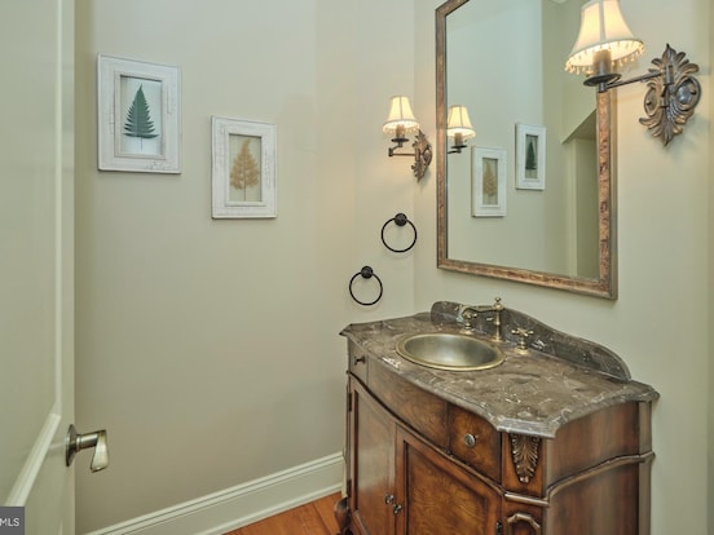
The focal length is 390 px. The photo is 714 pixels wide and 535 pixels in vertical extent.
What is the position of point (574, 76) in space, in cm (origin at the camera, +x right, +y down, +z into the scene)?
(71, -62, 129)

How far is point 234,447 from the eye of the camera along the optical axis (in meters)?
1.82

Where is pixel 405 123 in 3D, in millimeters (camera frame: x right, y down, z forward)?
(217, -651, 1766)

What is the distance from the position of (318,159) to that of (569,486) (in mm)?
1639

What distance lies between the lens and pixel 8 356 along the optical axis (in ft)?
1.59

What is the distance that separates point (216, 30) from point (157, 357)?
1441mm

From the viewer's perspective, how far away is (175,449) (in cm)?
169

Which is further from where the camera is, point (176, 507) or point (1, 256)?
point (176, 507)

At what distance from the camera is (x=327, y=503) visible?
6.53ft

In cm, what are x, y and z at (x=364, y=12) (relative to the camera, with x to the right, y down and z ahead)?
(4, -132, 202)

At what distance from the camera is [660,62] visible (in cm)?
105

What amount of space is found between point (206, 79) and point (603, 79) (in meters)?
1.49

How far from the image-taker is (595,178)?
48.8 inches

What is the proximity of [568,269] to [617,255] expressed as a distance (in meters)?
0.16

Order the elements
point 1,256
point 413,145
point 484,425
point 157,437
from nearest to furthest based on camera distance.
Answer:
point 1,256, point 484,425, point 157,437, point 413,145

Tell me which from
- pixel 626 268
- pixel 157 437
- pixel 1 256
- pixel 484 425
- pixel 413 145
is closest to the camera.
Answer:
pixel 1 256

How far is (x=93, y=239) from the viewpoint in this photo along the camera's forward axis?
1502mm

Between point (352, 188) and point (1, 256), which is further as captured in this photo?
point (352, 188)

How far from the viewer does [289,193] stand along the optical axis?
6.23 ft

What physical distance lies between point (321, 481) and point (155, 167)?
1713 mm

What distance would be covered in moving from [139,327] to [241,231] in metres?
0.58

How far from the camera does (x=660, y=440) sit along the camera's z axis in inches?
43.5

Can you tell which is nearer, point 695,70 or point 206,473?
point 695,70
